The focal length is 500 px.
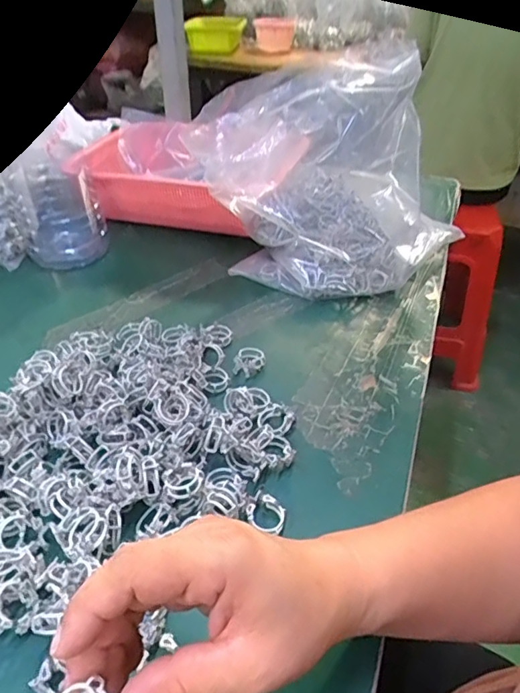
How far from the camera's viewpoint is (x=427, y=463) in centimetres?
122.6

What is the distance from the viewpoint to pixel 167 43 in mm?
687

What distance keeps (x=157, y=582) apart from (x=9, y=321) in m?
0.43

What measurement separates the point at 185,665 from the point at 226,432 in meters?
0.18

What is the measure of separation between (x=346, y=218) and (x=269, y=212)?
0.09 meters

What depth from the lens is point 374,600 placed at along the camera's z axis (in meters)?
0.23

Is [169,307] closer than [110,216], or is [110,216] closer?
[169,307]

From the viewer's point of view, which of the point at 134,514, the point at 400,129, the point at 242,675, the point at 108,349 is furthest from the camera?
the point at 400,129

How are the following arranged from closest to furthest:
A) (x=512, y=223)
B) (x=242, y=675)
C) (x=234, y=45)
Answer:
(x=242, y=675)
(x=234, y=45)
(x=512, y=223)

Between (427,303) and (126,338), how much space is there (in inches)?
12.23

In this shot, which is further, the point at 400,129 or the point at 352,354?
the point at 400,129

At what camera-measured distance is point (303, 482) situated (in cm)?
36.8

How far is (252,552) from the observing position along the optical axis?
7.92 inches

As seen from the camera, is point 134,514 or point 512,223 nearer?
point 134,514

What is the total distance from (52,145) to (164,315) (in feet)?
1.19

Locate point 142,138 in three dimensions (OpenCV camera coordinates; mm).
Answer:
(-174, -308, 746)

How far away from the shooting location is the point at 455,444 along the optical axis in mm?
1271

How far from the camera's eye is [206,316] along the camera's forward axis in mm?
526

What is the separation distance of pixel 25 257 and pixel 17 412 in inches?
12.11

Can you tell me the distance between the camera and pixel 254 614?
19.7cm

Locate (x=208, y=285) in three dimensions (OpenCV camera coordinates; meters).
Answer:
(-0.058, -0.069, 0.573)

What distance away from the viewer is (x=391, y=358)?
18.30 inches

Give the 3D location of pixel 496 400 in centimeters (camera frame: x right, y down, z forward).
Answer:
(65.4, 14.9, 139.5)
